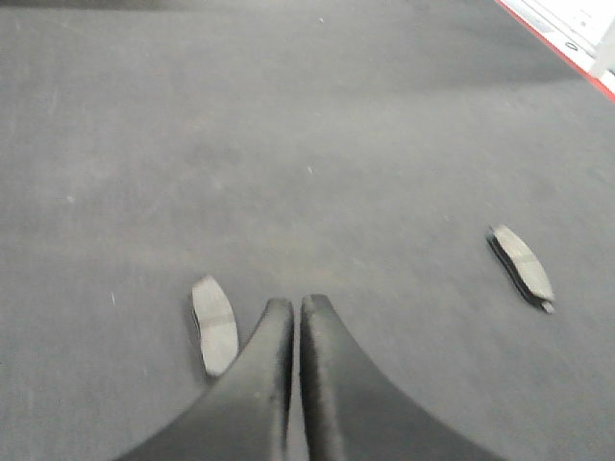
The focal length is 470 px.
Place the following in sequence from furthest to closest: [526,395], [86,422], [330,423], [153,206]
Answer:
[153,206] → [526,395] → [86,422] → [330,423]

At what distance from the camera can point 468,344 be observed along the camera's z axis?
1.520ft

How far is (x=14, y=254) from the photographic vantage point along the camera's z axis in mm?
455

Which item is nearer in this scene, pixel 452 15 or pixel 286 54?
pixel 286 54

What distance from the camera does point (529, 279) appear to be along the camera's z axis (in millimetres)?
514

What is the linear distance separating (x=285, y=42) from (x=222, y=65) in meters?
0.140

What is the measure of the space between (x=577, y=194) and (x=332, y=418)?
68.9 centimetres

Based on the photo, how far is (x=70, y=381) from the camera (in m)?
0.385

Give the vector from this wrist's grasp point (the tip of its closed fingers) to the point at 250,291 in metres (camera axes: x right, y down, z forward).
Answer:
(-0.046, 0.050, 0.345)

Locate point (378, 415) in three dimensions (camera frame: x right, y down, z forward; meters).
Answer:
(0.012, 0.029, 0.068)

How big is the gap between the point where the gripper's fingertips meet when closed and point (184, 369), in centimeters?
31.9

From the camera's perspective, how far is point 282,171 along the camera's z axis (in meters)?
0.590

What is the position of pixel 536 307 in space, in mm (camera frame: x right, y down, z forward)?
(253, 103, 505)

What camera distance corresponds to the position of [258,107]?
67.5 cm

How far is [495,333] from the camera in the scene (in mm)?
476

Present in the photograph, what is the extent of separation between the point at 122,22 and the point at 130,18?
17 millimetres

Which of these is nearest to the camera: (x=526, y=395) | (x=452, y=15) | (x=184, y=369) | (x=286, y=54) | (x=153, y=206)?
(x=184, y=369)

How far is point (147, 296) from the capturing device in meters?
0.445

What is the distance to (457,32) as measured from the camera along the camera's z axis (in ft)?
3.094

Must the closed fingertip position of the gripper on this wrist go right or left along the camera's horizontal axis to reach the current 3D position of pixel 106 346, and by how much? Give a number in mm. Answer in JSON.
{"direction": "left", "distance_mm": 164}

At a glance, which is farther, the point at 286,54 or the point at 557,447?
the point at 286,54

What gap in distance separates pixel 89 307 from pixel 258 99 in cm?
38.2

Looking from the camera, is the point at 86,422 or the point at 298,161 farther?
the point at 298,161

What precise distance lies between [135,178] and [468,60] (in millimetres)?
638

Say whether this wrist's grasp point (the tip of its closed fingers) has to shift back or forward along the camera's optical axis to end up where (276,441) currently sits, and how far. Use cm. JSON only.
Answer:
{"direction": "back", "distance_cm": 5.9}

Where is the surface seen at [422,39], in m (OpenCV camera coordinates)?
(0.235, -0.321, 0.897)
